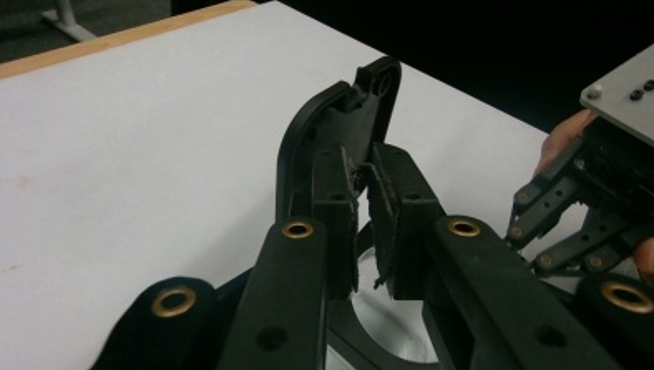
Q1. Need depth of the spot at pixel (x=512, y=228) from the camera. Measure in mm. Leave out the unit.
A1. 214

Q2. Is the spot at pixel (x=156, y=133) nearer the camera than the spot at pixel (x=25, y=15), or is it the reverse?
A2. spot at pixel (x=156, y=133)

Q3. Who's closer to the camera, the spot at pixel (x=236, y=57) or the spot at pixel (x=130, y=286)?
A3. spot at pixel (x=130, y=286)

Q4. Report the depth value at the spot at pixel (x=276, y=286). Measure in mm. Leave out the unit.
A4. 59

